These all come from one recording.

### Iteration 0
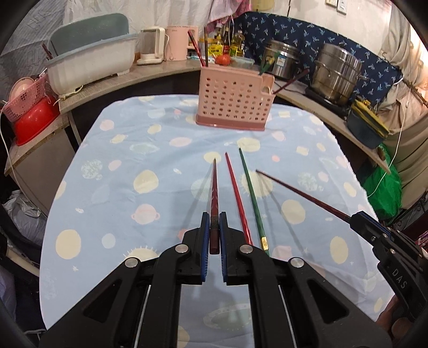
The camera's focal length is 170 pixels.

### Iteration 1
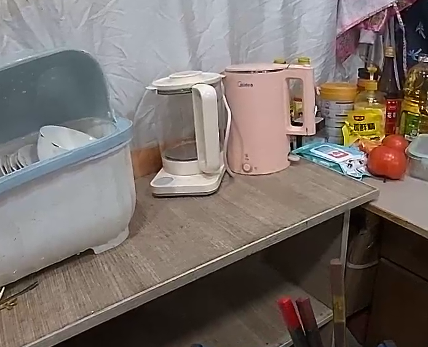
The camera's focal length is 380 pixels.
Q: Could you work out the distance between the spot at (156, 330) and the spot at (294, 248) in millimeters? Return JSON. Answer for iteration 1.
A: {"estimate_mm": 407}
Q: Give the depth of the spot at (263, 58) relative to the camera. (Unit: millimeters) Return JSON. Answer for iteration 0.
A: {"estimate_mm": 851}
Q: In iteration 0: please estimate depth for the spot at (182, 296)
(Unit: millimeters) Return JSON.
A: {"estimate_mm": 158}
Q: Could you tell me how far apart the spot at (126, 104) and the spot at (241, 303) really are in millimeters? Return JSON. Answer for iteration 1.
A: {"estimate_mm": 563}
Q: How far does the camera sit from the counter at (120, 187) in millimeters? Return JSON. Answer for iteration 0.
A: {"estimate_mm": 251}
